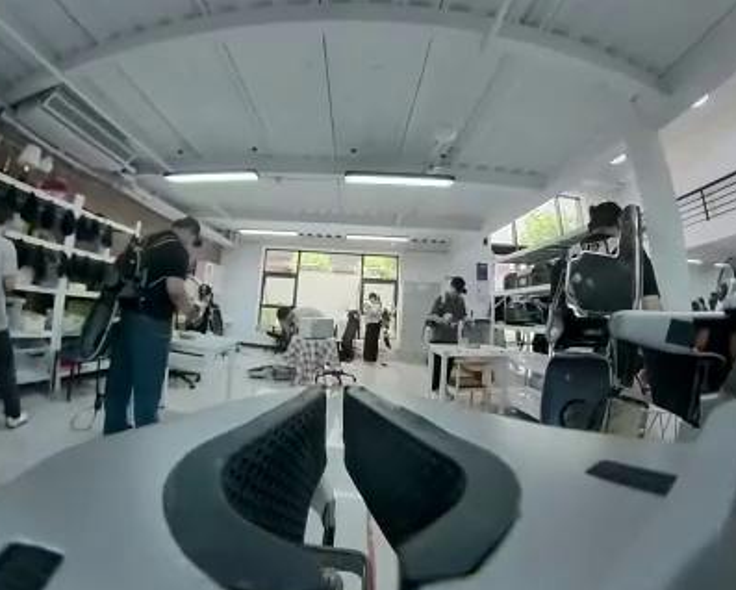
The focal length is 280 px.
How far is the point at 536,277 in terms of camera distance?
2983 millimetres

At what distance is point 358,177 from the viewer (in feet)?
9.297

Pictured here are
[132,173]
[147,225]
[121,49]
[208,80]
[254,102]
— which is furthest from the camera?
[147,225]

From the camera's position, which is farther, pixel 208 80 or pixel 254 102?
pixel 254 102

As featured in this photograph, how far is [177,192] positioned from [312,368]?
3734 mm

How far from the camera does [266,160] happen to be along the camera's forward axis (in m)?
3.039

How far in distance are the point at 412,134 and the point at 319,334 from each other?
2.749 metres

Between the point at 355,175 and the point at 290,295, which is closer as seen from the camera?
the point at 355,175

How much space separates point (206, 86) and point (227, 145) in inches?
40.89

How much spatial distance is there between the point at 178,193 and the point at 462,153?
15.013 ft

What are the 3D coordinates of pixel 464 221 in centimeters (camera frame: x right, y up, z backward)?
(175.4, 128.2, -481.5)

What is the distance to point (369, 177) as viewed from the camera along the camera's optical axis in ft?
9.286

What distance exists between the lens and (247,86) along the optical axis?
1.823 m

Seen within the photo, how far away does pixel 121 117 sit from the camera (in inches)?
76.64

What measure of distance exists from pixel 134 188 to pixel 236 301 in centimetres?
279.3

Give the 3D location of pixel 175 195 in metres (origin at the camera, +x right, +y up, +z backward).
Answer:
(-3.356, 1.662, -3.970)

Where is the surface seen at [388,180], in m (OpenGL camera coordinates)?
(0.242, 1.248, -2.901)

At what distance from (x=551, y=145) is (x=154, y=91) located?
411.5cm

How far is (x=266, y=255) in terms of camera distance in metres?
5.204

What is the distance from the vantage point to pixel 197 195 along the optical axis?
4157 mm

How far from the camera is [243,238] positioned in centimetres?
523.1

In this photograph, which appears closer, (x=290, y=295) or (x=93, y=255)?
(x=93, y=255)

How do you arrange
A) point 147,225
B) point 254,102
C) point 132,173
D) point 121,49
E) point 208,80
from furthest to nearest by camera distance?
1. point 147,225
2. point 132,173
3. point 254,102
4. point 208,80
5. point 121,49
